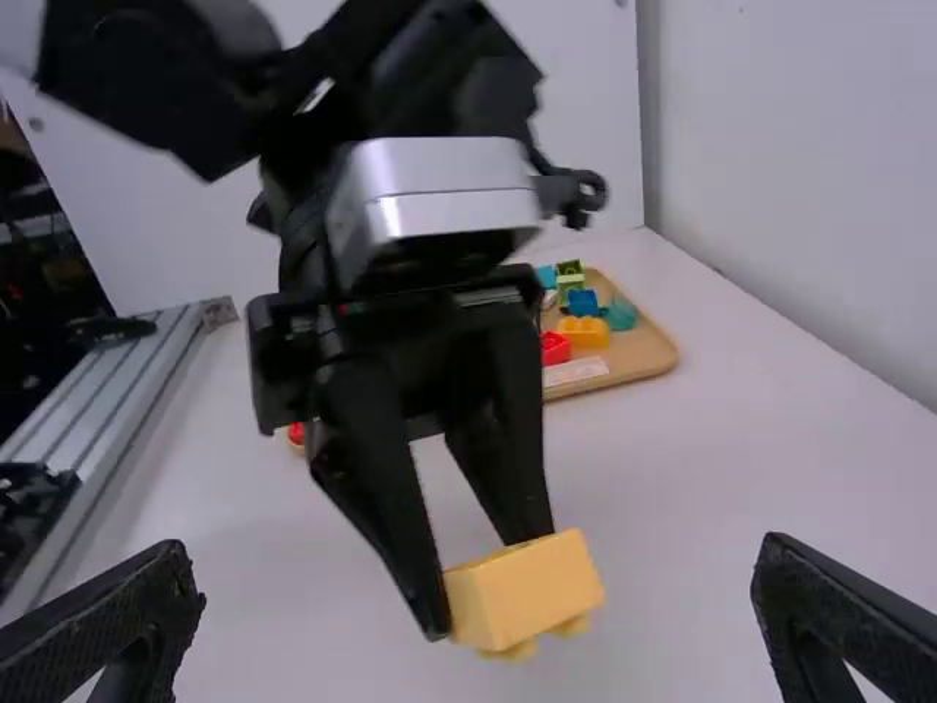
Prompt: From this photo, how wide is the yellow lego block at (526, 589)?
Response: roughly 0.02 m

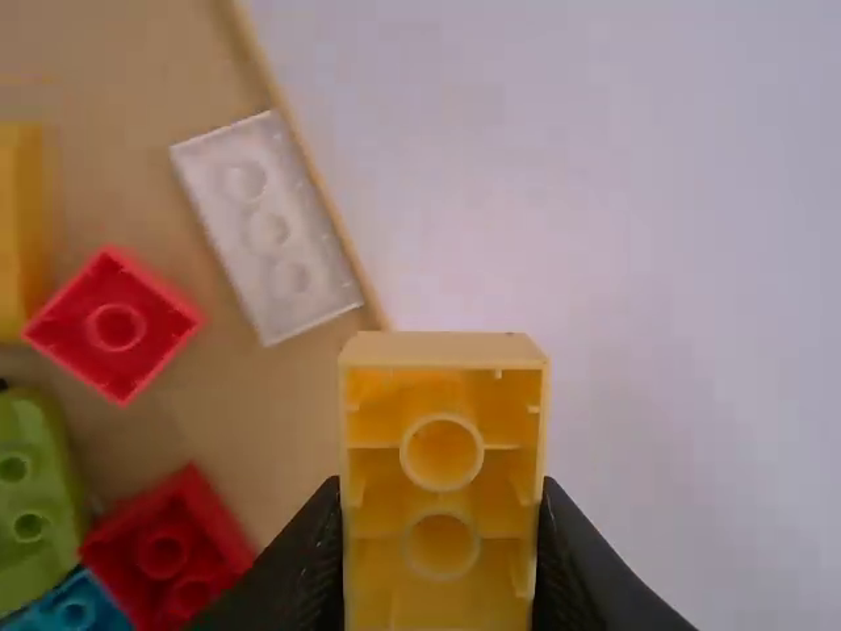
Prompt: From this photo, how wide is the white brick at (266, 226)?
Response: roughly 0.03 m

